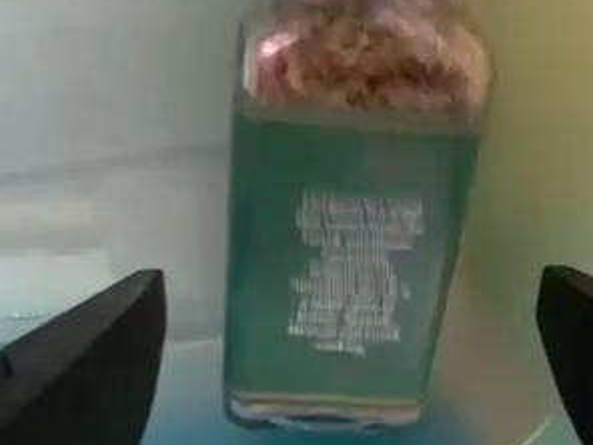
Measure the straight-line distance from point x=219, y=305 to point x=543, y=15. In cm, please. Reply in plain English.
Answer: The distance separating point x=219, y=305 and point x=543, y=15 is roughly 10.4 cm.
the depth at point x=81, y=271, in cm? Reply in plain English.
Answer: Looking through the camera, point x=81, y=271 is about 16.4 cm away.
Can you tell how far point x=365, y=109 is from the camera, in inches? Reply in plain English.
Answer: The camera is separated from point x=365, y=109 by 4.2 in.
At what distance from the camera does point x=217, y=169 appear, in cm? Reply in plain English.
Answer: The distance between the lens and point x=217, y=169 is 15.3 cm.
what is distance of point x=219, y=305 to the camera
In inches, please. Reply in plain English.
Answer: From the viewpoint of this photo, point x=219, y=305 is 6.7 in away.
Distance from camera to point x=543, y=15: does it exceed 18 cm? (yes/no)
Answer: no
